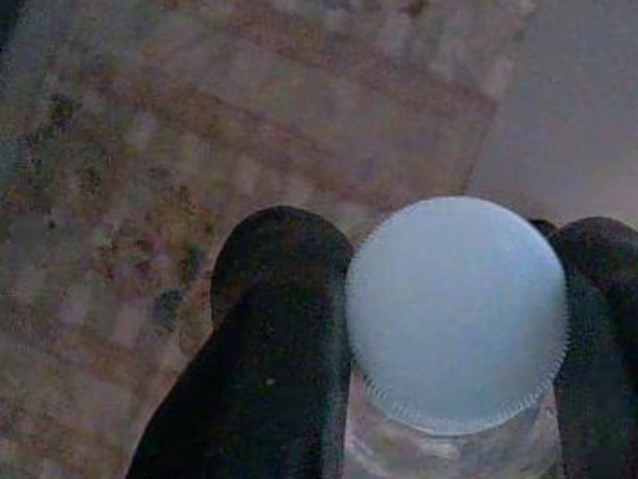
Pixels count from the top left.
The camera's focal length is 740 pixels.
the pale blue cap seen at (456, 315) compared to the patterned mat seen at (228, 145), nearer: The pale blue cap
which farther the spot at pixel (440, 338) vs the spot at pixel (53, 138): The spot at pixel (53, 138)
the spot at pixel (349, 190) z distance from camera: 698mm
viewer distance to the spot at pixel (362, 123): 689mm
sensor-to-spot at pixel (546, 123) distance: 656mm
